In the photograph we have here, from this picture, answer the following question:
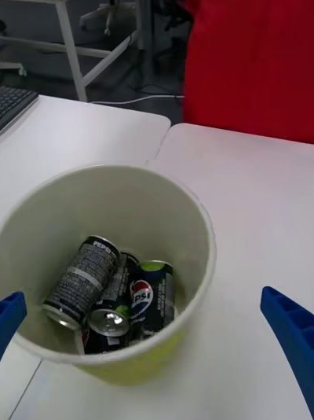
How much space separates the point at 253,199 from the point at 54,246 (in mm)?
385

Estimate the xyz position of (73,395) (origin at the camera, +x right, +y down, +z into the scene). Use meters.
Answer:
(-0.110, 0.245, 0.398)

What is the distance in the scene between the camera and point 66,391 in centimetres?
40.2

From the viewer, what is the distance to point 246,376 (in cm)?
40.4

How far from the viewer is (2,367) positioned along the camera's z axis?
0.42 metres

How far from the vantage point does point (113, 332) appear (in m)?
0.34

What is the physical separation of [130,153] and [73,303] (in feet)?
1.43

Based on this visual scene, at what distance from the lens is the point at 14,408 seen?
0.39m

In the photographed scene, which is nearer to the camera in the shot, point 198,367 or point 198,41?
point 198,367

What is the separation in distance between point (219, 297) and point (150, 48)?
8.861 feet

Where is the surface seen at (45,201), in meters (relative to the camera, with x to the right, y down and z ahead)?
(-0.123, -0.009, 0.339)

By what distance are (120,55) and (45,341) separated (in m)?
2.92

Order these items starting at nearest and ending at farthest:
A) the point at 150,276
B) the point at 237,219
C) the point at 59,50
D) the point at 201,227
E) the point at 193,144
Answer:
1. the point at 201,227
2. the point at 150,276
3. the point at 237,219
4. the point at 193,144
5. the point at 59,50

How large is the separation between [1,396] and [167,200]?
1.132ft

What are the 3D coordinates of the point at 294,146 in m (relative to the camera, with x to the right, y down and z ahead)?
(0.300, -0.139, 0.685)

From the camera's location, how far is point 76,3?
3682 mm

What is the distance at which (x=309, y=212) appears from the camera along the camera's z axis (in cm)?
57.0

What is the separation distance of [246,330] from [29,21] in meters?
3.97

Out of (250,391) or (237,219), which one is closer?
(250,391)

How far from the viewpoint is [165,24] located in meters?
2.79

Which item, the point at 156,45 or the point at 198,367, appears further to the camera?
the point at 156,45

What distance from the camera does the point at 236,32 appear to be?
1.922 ft

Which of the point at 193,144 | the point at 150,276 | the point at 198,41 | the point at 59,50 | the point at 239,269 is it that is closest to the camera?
the point at 150,276
